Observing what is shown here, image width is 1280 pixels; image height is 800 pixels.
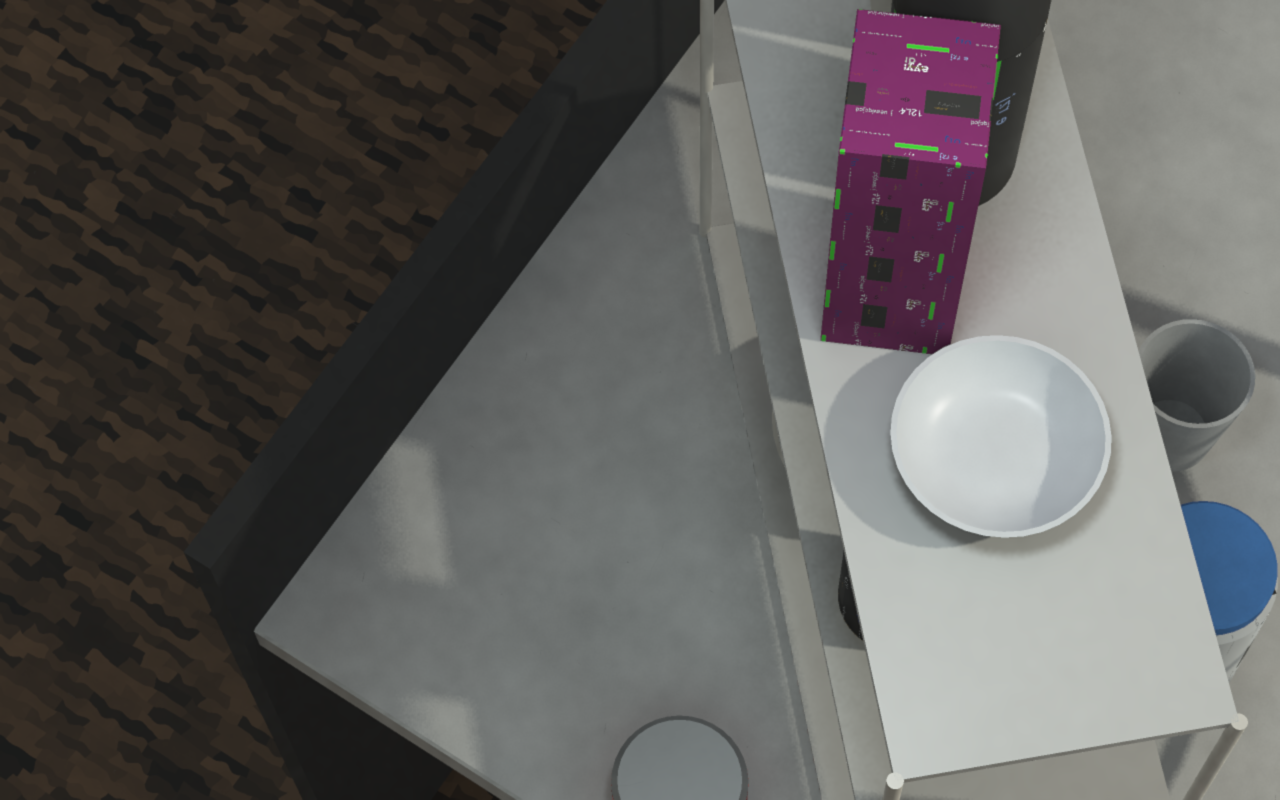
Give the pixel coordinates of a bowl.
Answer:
(1001, 436)

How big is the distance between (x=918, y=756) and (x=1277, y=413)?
1.939 ft

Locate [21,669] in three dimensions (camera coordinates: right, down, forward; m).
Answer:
(-0.562, 0.245, 2.471)

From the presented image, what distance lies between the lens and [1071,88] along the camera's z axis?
6.275 feet

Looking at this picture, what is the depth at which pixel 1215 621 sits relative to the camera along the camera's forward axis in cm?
158.9

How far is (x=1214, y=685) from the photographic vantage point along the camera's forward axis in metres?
1.33

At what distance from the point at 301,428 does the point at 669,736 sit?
0.975 feet

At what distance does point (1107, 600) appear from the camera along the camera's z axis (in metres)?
1.35

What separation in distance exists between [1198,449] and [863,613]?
474 mm

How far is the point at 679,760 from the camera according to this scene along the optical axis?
168.2cm

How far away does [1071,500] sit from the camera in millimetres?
1354

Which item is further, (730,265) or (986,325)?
(730,265)

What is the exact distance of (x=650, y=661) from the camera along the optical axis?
1.75m

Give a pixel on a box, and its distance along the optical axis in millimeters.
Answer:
(908, 179), 1242 millimeters

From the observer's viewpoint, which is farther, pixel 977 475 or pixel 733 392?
pixel 733 392

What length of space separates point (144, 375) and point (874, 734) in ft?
4.08

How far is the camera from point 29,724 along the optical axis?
244.9cm

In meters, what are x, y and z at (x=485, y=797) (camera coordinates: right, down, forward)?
(-0.137, 0.353, 2.413)

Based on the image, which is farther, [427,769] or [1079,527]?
[427,769]
